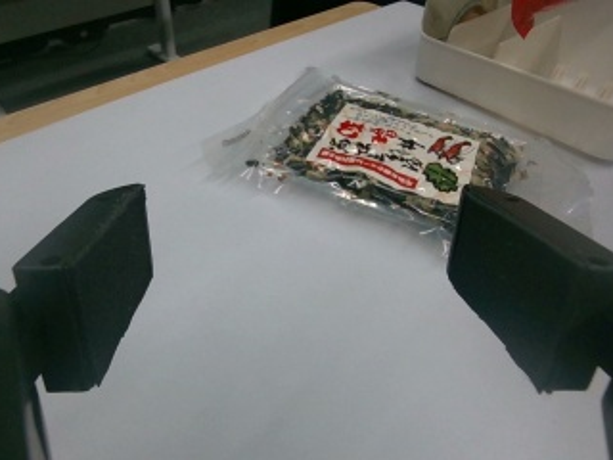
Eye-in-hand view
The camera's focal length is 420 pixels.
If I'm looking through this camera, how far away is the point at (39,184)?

29.5 cm.

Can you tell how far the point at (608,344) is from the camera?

7.5 cm.

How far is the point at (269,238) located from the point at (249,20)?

235.1 cm.

